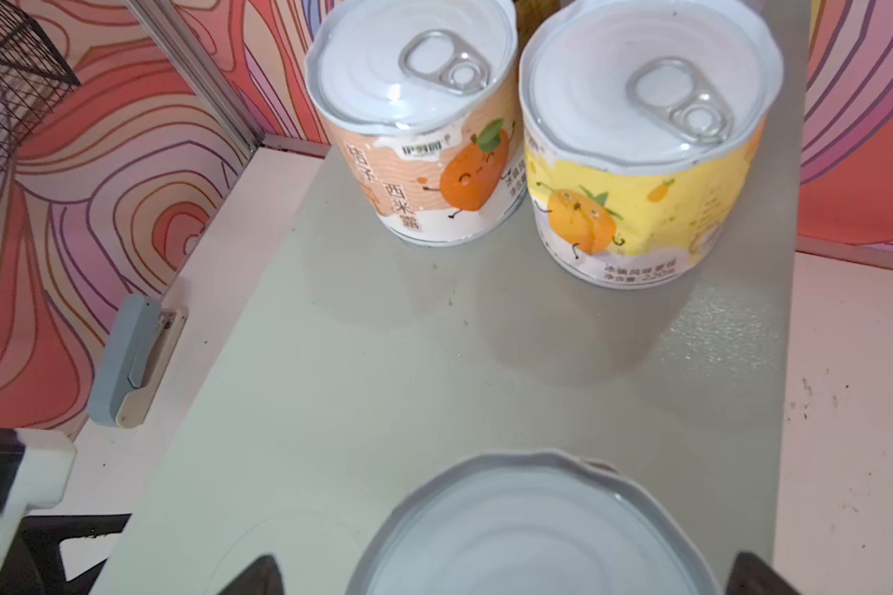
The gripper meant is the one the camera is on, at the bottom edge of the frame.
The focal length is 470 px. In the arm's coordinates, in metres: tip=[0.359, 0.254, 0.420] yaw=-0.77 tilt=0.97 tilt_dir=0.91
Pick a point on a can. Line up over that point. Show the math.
Can: at (653, 64)
Going straight down, the gripper lands at: (521, 582)
Gap right in the picture ≈ 0.050 m
Gap up in the picture ≈ 0.128 m
Picture right, in the arm's axes = (cos(yaw), sin(yaw)) = (cos(-0.77), sin(-0.77)) = (0.718, -0.696)
Picture up, in the arm's axes = (-sin(yaw), cos(yaw)) = (0.696, 0.718)
Move = gap right · picture right + gap up · picture up = 0.050 · (0.718, -0.696) + 0.128 · (0.696, 0.718) = (0.125, 0.057) m
Target = tip + move = (0.359, 0.254) + (0.125, 0.057) = (0.484, 0.311) m
Distance to move = √(0.125² + 0.057²) = 0.137 m
Lined up before the move (within 0.02 m)? 0.137 ≥ 0.02, so no
